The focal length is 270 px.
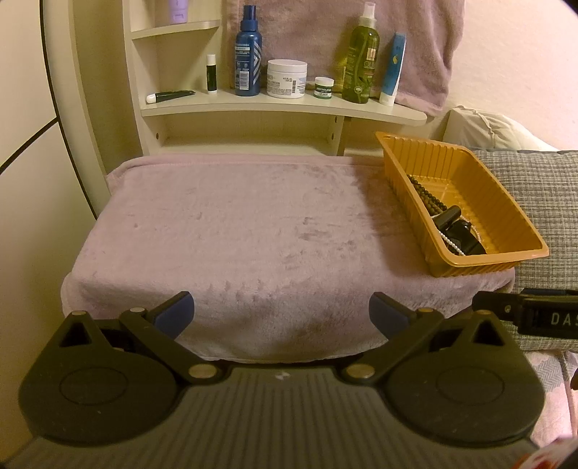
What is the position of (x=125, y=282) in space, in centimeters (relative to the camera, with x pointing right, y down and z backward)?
(-16.3, 5.4, -24.4)

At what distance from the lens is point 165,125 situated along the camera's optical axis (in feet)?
1.49

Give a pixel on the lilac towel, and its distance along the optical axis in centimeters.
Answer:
(224, 231), 30.3 centimeters

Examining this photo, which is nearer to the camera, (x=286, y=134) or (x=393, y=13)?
(x=393, y=13)

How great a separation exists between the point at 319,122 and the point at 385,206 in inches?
8.64

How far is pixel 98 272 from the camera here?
24.7cm

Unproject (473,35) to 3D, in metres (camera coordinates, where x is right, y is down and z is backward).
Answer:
(0.397, -0.406, -0.343)

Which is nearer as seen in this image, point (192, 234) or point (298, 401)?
point (298, 401)

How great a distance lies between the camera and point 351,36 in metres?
0.33

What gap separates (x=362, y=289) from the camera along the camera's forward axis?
0.26 meters

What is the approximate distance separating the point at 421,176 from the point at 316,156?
18.6cm

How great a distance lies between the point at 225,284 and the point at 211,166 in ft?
0.70

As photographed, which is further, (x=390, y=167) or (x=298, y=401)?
(x=390, y=167)

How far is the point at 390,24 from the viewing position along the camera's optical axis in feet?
1.07

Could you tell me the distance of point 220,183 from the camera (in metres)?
0.37

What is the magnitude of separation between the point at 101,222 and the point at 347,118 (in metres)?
0.39

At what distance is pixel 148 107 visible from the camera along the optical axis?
1.144 feet

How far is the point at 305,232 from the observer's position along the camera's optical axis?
311mm
